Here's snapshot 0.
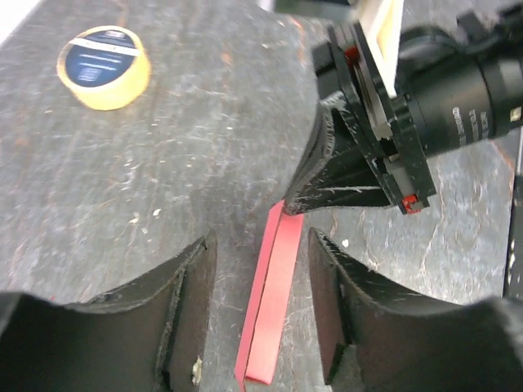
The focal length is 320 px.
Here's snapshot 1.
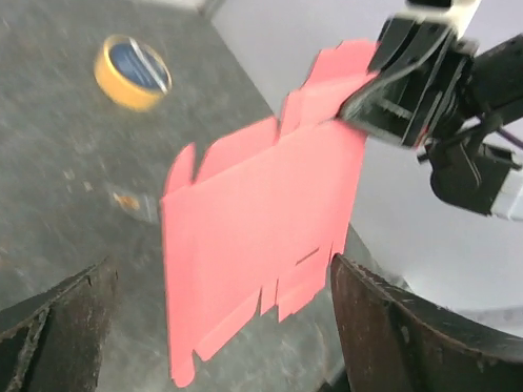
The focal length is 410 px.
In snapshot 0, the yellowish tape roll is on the left.
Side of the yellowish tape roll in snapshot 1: left.
